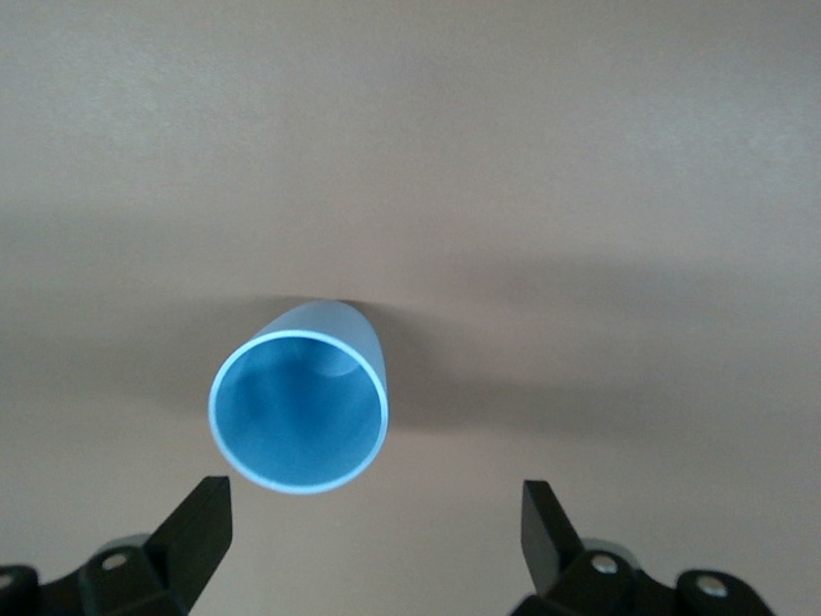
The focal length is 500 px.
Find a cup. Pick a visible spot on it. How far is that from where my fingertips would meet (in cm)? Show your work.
Where the fingertips would meet: pixel (381, 490), depth ≈ 16.4 cm
Cup: pixel (298, 403), depth ≈ 29.0 cm
Forward = object depth − fingertip depth = 29.0 − 16.4 = 12.6 cm
Right of the fingertips ≈ -5.7 cm
Down from the fingertips ≈ -0.5 cm
Total distance = √(forward² + right² + down²) = √(12.6² + (-5.7)² + (-0.5)²) = 13.8 cm
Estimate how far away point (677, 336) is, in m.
0.32
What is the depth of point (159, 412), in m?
0.33
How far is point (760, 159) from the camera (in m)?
0.29
